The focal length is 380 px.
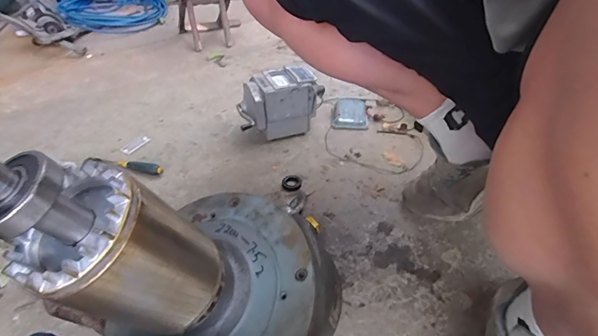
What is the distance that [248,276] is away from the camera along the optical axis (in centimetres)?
35.3

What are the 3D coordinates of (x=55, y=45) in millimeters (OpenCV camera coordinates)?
(-826, -416, 1271)

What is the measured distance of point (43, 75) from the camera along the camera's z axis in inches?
45.66

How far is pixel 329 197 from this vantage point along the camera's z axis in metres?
0.727

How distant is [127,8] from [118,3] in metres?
0.061

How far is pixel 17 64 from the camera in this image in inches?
48.32

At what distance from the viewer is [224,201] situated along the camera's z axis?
16.66 inches

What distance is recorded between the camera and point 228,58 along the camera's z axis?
1.228 meters

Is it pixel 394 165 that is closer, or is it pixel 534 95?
pixel 534 95

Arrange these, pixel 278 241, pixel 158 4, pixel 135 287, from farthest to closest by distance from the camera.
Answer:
1. pixel 158 4
2. pixel 278 241
3. pixel 135 287

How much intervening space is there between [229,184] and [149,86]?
1.718ft

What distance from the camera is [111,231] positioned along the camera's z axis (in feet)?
0.745

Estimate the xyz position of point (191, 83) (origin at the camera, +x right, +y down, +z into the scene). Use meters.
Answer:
(-0.317, -0.248, 1.104)

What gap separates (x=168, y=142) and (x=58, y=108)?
38.0 centimetres

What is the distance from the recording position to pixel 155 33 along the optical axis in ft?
4.603

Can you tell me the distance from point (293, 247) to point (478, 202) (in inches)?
16.88

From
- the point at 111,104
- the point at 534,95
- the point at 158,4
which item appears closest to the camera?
the point at 534,95

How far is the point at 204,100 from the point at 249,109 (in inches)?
10.50

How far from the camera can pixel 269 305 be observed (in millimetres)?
335

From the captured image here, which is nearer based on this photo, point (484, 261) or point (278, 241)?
point (278, 241)

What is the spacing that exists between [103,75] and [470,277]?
113.2 centimetres

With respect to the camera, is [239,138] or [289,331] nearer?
[289,331]

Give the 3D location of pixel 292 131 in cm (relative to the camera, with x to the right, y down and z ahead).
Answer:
(-1.5, -8.5, 87.6)
